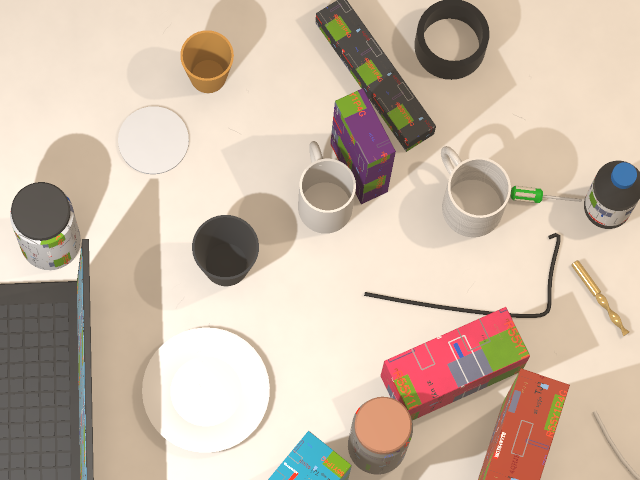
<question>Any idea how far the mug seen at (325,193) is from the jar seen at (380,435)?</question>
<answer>37 cm</answer>
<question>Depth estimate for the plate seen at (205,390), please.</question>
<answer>283 cm</answer>
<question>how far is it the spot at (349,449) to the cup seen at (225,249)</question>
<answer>30 cm</answer>
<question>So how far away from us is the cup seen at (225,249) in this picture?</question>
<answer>288 cm</answer>
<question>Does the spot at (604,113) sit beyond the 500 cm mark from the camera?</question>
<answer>no</answer>
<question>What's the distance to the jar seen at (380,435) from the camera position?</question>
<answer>268 cm</answer>
